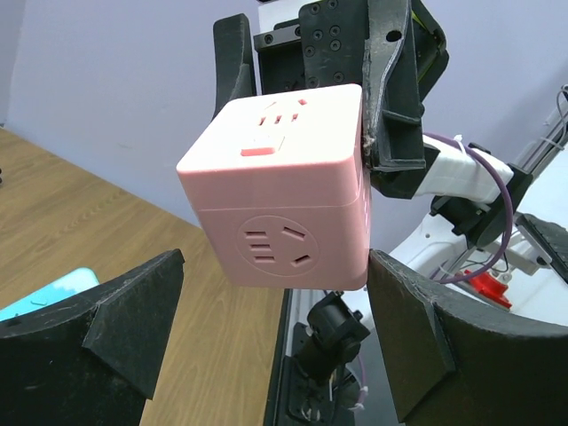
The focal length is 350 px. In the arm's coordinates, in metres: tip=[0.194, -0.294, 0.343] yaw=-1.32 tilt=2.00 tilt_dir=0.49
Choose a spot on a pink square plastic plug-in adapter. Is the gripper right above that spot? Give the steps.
Pink square plastic plug-in adapter: pixel (275, 177)
Spot straight below the gripper: (272, 255)
Error right in the image ≈ -0.017 m
Error up in the image ≈ -0.030 m (as if seen from straight overhead; perspective puts the point's pixel above the landing spot)
Image right, in the arm's axes = (cos(yaw), sin(yaw)) = (cos(-1.32), sin(-1.32)) = (0.248, -0.969)
Image up, in the arm's axes = (-sin(yaw), cos(yaw)) = (0.969, 0.248)
Move = error right × image right + error up × image up = -0.017 × (0.248, -0.969) + (-0.030) × (0.969, 0.248) = (-0.033, 0.009) m
Goal = tip + move = (0.194, -0.294) + (-0.033, 0.009) = (0.161, -0.285) m
Length of the move = √((-0.033)² + 0.009²) = 0.034 m
Lined up (within 0.02 m)? 0.034 ≥ 0.02, so no
